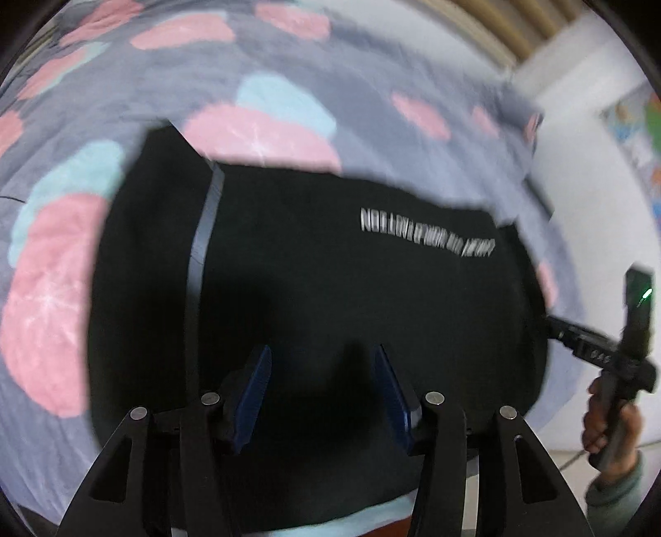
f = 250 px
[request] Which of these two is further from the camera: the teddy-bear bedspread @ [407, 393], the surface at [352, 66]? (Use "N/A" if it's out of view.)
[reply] N/A
[request] Out of the surface at [394, 115] and the surface at [413, 410], which is closer in?
[reply] The surface at [413, 410] sits closer.
